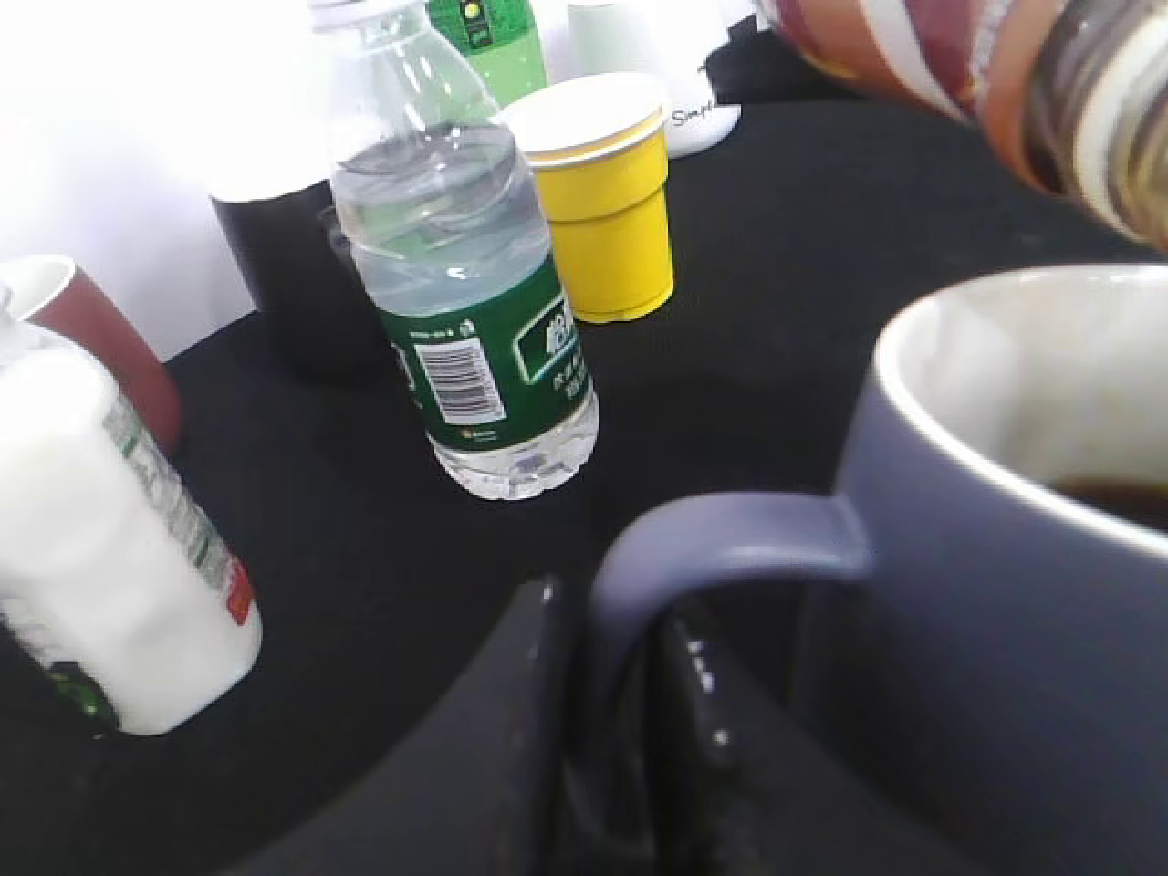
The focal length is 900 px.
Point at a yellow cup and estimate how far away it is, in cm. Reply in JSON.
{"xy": [601, 192], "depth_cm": 34.1}
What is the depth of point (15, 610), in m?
0.22
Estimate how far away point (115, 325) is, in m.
0.34
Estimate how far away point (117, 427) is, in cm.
22.6
